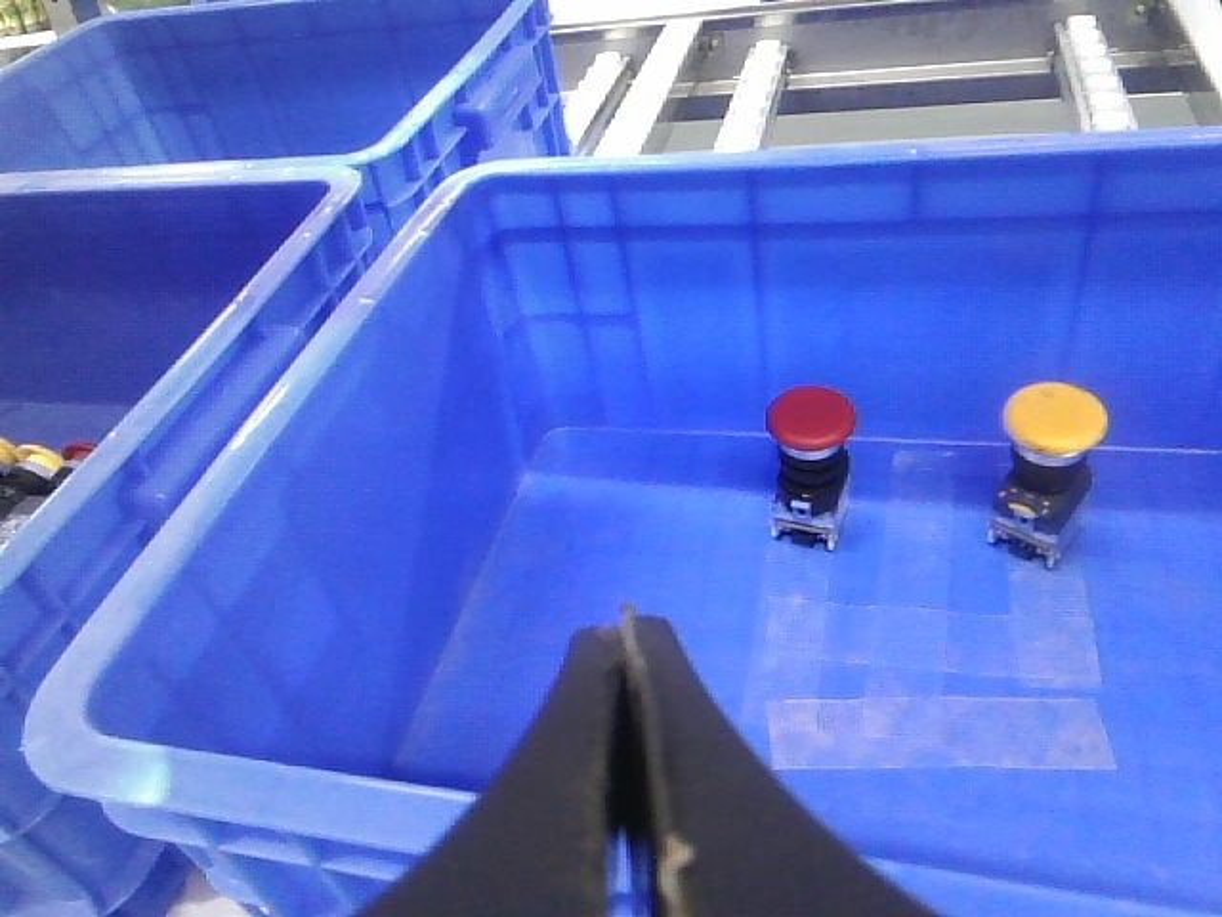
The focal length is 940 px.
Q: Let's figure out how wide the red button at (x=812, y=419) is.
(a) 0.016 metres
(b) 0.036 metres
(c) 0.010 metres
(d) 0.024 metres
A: (b)
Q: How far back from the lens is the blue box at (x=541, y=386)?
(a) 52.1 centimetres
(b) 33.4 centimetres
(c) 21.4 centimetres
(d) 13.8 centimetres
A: (a)
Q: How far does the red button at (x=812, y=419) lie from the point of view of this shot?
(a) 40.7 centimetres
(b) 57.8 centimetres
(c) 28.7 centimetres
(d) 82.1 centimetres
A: (a)
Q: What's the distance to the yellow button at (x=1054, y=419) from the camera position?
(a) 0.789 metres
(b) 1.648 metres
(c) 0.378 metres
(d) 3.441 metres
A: (c)
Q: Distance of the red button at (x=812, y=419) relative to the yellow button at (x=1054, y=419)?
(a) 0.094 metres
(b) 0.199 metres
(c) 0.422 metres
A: (a)
